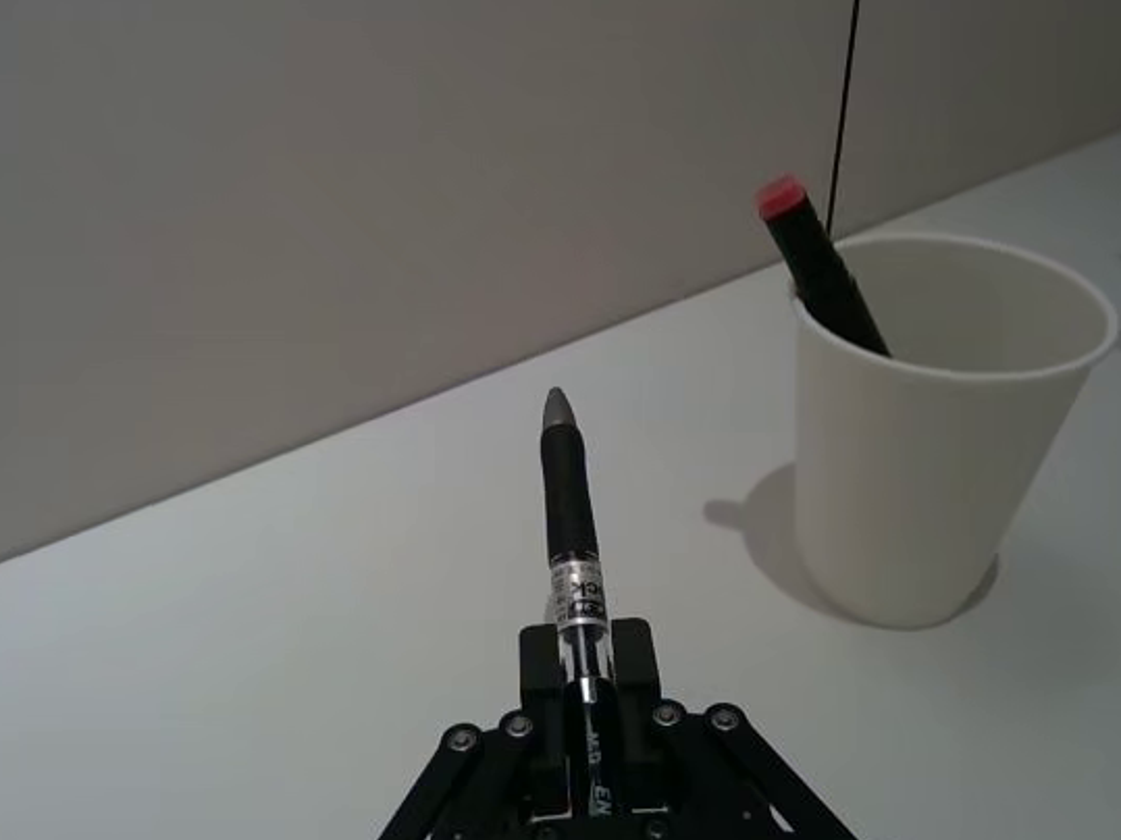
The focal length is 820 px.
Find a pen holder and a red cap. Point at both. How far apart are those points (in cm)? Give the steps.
Pen holder: pixel (936, 425), depth ≈ 21.9 cm
Red cap: pixel (780, 198), depth ≈ 22.3 cm
Difference in the image plane ≈ 7.4 cm
Depth difference = 22.3 − 21.9 = 0.4 cm
Straight-line distance = √(difference in the image plane² + depth difference²) = √(7.4² + 0.4²) = 7.4 cm
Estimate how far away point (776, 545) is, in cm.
32.2
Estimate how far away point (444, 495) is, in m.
0.353
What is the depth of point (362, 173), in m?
0.341
